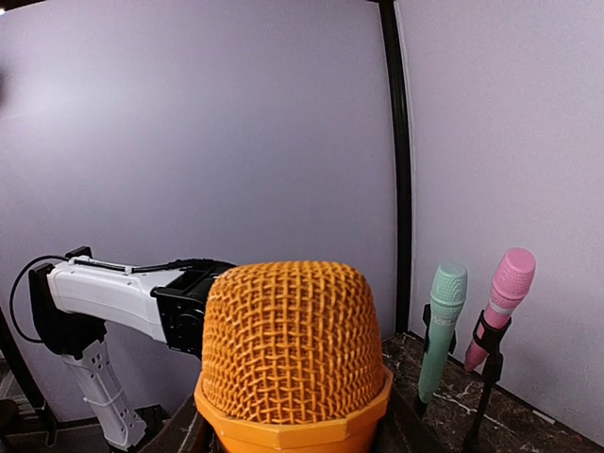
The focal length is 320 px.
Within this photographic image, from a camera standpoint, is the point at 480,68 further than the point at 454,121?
No

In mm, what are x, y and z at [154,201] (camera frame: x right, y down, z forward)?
(-269, -50, 588)

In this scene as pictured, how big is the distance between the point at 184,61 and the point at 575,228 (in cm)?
79.4

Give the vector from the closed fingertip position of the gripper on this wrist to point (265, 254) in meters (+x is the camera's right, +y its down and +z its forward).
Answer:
(-0.061, 0.007, 0.617)

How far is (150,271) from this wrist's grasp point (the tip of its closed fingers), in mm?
241

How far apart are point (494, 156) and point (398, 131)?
27.6 cm

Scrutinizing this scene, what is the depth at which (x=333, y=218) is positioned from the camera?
766mm

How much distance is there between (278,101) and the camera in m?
0.650

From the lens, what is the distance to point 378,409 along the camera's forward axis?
0.064 metres

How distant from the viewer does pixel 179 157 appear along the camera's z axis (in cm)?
59.1

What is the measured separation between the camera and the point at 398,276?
888mm

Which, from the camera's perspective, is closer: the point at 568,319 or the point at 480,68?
the point at 568,319

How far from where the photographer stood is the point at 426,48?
0.647m

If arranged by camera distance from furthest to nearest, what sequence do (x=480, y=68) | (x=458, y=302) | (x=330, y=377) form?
(x=480, y=68), (x=458, y=302), (x=330, y=377)

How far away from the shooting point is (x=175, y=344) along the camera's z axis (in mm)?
252

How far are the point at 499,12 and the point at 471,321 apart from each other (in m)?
0.691

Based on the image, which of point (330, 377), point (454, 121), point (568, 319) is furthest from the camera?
point (454, 121)

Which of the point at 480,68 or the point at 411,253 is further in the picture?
the point at 411,253

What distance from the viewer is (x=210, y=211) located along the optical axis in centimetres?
64.1

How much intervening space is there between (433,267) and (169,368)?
70.0 centimetres

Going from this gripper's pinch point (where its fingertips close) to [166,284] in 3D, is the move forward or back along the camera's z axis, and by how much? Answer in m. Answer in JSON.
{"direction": "forward", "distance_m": 0.166}

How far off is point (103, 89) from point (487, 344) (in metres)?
0.739

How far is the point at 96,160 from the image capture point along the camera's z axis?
524mm

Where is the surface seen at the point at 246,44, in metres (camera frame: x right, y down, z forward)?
(-0.096, -0.378, 0.593)

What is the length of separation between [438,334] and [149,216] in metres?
0.537

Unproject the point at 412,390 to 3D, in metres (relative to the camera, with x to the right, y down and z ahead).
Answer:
(0.277, 0.377, 0.650)

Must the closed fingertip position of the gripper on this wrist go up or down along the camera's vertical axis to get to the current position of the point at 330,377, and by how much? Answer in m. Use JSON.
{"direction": "up", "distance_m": 0.021}
